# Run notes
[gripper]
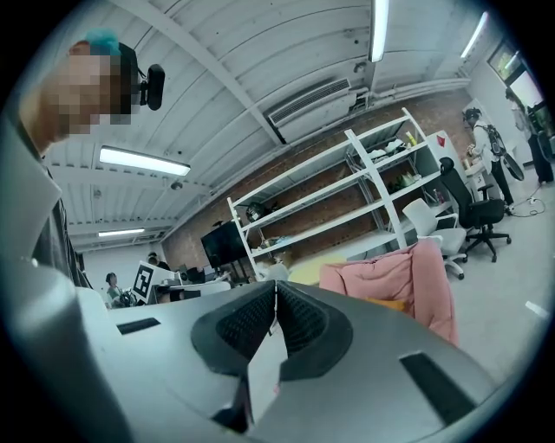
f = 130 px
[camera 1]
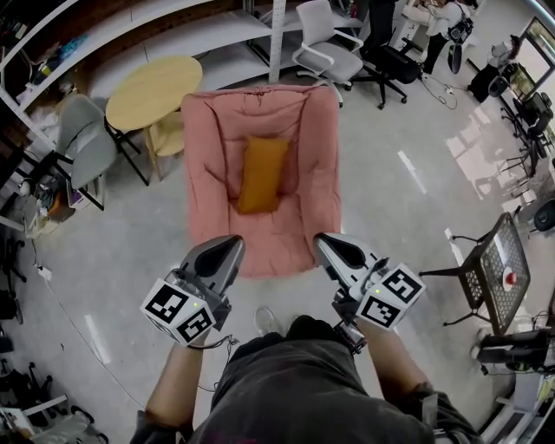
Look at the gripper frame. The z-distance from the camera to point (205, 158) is 2.05m.
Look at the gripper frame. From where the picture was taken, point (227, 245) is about 2.33m away.
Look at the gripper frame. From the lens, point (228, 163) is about 2.53m away.
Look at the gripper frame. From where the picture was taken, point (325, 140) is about 2.05m away.
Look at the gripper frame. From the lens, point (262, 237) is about 2.46m away.
